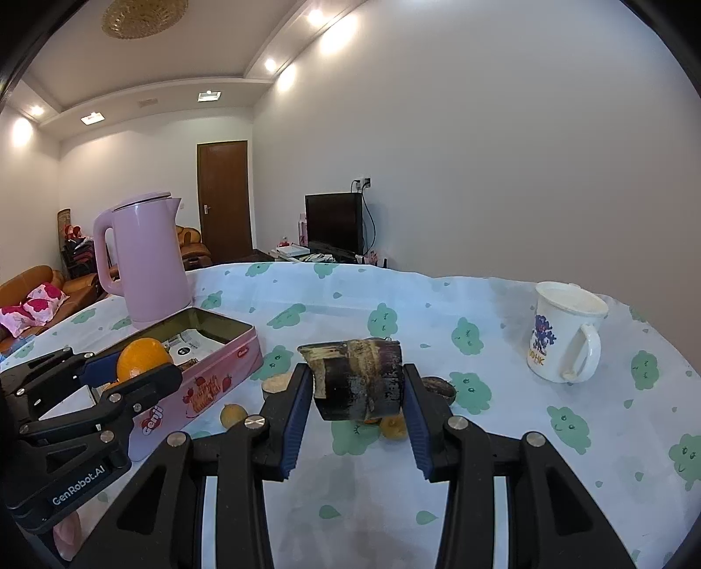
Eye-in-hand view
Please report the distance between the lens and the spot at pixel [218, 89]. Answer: about 2.59 metres
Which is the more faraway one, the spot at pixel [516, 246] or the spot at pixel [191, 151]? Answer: the spot at pixel [191, 151]
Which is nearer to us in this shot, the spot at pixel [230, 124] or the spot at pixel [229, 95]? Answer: the spot at pixel [229, 95]
